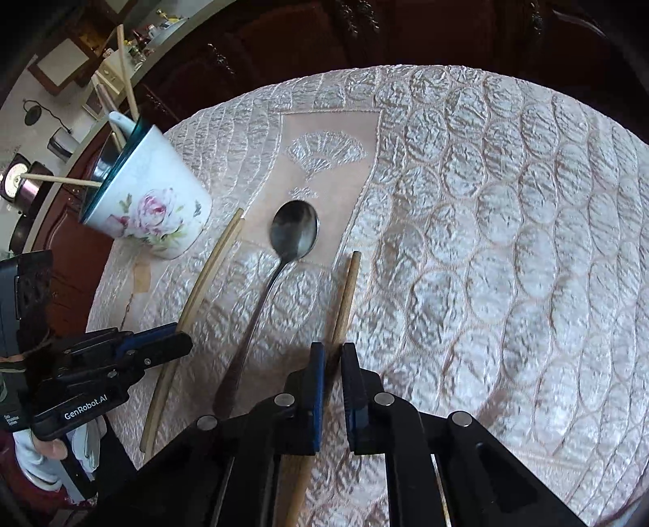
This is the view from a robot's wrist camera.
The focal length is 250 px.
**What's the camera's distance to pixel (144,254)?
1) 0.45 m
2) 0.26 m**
2) 0.26 m

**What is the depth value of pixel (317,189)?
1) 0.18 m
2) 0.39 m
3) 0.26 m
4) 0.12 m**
1) 0.18 m

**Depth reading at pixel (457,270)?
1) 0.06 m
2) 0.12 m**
2) 0.12 m

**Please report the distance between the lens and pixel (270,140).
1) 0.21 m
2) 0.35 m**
1) 0.21 m

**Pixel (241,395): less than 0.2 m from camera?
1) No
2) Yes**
2) Yes

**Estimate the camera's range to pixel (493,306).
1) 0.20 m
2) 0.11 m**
2) 0.11 m

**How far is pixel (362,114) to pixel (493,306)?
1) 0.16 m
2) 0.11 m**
1) 0.16 m

